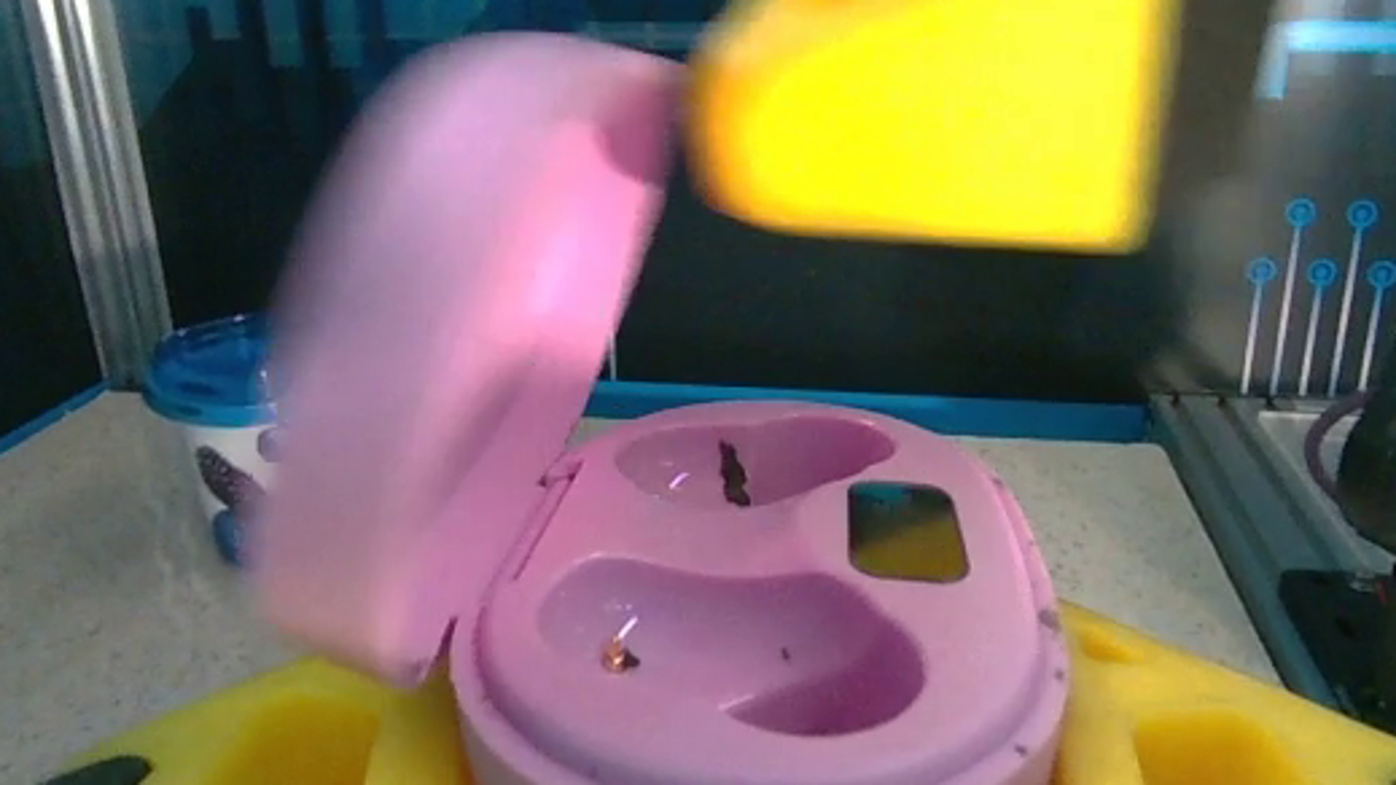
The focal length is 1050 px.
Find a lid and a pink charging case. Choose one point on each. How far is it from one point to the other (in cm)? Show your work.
Lid: at (208, 366), depth: about 48.8 cm
Pink charging case: at (746, 643), depth: about 6.7 cm
Gap across the image: about 25.5 cm
Depth gap = 48.8 - 6.7 = 42.1 cm
Distance = sqrt(gap across the image^2 + depth gap^2) = sqrt(25.5^2 + 42.1^2) = 49.2 cm
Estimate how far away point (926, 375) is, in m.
0.72
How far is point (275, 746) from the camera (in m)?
0.07
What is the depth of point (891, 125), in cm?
8.2
